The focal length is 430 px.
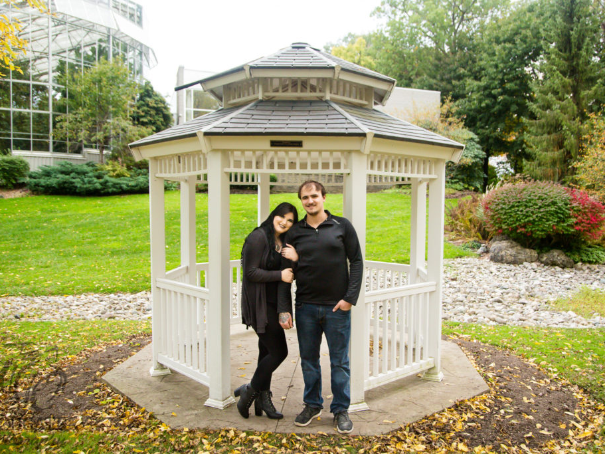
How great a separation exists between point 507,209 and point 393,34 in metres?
24.6

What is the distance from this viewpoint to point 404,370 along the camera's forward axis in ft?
14.5

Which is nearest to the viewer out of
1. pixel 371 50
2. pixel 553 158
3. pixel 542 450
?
pixel 542 450

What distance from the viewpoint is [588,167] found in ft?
46.2

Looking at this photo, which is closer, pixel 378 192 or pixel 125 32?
pixel 378 192

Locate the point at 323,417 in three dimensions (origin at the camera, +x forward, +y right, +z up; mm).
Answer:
(3793, 181, -1679)

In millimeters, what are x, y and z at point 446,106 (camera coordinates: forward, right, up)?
(21970, 7346, 6129)

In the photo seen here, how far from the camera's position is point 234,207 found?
55.7 ft

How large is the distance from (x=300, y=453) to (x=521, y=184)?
1128 cm

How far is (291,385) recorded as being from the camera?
4.42 m

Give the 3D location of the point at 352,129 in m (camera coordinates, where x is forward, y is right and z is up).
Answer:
(3.71, 0.43, 0.84)

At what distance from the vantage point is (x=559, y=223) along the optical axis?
10.8 m

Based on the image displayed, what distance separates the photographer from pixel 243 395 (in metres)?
3.71

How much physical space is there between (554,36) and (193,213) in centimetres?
2147

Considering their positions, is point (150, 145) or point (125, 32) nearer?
point (150, 145)

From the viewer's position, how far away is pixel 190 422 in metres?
3.70

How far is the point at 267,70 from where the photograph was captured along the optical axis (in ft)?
14.0

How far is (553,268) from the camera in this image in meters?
10.9

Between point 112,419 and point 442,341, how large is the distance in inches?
168

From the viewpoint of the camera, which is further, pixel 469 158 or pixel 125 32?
pixel 125 32

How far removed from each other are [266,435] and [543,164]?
68.8ft

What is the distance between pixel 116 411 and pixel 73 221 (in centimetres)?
1334

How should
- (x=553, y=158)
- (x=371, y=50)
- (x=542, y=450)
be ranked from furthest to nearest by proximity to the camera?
(x=371, y=50) > (x=553, y=158) > (x=542, y=450)
